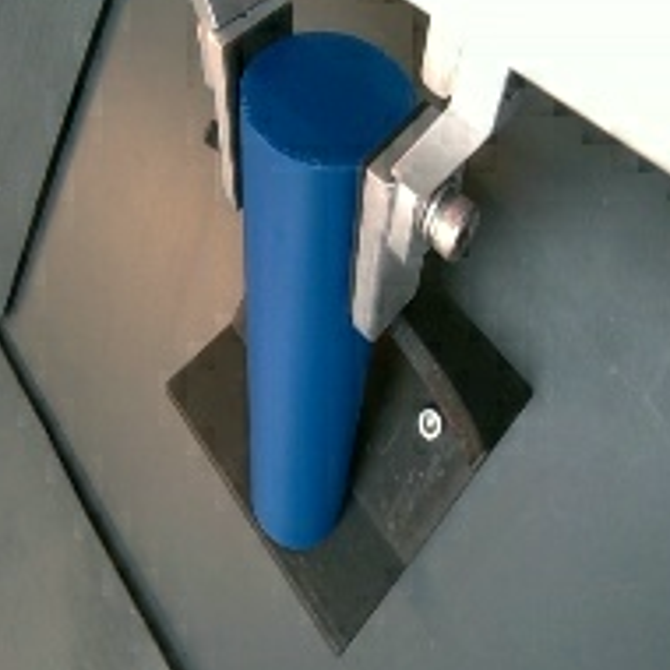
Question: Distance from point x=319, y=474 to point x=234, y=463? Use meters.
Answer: 0.065 m

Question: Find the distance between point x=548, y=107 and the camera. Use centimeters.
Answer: 20.6 cm

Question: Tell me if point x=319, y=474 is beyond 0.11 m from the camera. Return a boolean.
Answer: true

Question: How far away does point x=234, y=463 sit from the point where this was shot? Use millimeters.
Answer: 244 mm

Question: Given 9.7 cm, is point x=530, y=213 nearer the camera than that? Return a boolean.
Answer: false

